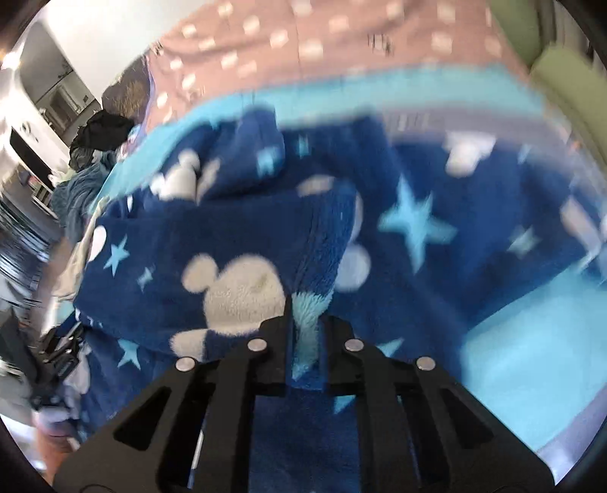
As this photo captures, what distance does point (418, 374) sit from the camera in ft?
0.202

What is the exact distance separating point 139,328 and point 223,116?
521 mm

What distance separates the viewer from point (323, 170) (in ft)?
0.627

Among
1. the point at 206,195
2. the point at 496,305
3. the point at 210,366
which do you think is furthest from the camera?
the point at 206,195

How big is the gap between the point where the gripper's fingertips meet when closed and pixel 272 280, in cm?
2.4

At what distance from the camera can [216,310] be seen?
143 mm

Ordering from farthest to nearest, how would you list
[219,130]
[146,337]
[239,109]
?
[239,109]
[219,130]
[146,337]

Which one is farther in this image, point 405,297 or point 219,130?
point 219,130

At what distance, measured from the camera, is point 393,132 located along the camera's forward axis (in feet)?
0.749

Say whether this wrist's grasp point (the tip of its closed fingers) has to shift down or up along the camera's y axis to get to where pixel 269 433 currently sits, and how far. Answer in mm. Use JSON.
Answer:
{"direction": "down", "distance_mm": 78}

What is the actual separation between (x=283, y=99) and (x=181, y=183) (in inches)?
15.25

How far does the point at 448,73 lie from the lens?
34.7cm

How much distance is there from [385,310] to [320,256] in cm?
4.9

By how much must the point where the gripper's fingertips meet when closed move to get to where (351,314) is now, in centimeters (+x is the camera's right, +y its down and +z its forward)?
(2.6, 0.6, -0.1)

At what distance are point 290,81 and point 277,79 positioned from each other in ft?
0.130

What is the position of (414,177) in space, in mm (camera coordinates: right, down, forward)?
(85, -49, 161)

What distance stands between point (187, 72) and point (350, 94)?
749 mm

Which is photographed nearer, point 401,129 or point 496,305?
point 496,305

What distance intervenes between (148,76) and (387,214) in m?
1.278

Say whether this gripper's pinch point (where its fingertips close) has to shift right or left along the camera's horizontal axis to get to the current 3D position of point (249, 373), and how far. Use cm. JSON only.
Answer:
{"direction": "left", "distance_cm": 1.9}

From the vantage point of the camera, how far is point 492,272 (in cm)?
11.1

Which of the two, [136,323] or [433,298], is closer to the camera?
[433,298]

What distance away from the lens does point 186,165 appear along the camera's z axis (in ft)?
0.812

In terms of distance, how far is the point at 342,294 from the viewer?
0.135 meters

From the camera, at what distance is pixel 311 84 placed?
18.70 inches

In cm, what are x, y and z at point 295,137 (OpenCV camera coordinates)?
(-0.9, -10.5, 22.0)

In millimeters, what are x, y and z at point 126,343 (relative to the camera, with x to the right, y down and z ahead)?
(-174, 101, 163)
